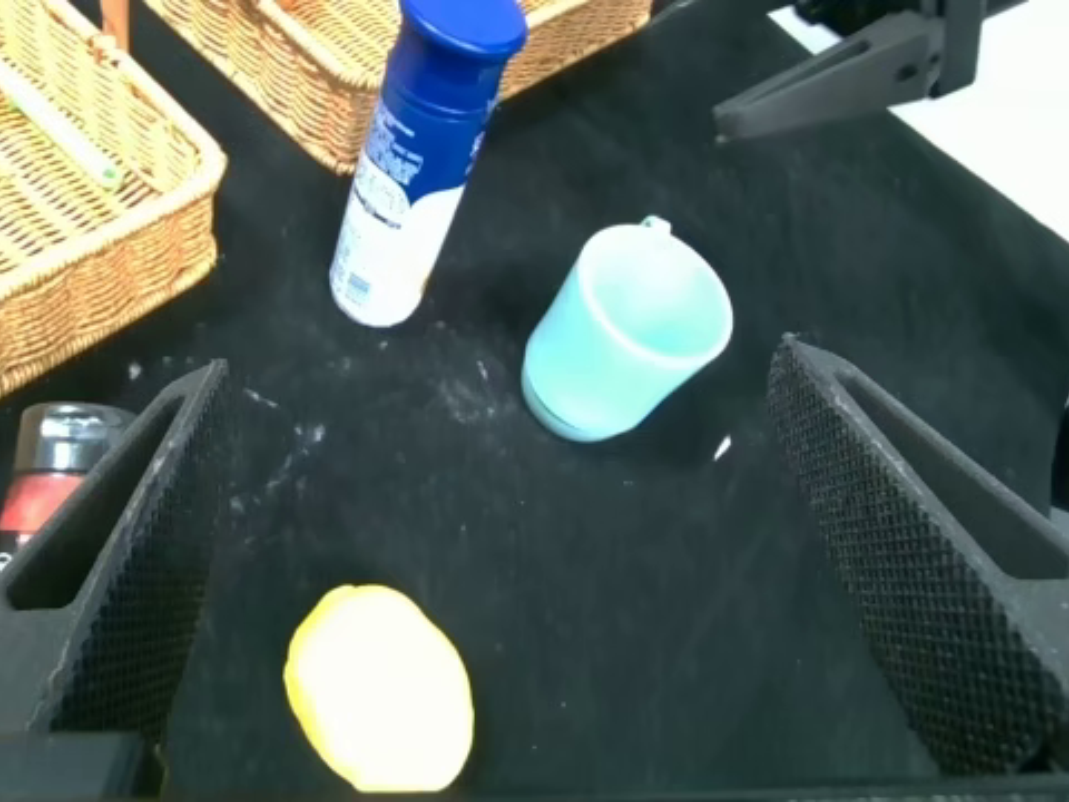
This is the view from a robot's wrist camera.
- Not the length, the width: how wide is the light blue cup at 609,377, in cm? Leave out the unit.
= 6.9
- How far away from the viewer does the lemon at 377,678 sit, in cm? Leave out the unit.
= 25.2
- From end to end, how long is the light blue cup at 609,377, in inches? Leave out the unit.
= 4.5
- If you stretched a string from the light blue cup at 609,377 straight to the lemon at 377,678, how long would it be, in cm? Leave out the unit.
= 17.2
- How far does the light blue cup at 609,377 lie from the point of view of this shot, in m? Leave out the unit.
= 0.339
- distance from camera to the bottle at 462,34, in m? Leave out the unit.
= 0.251
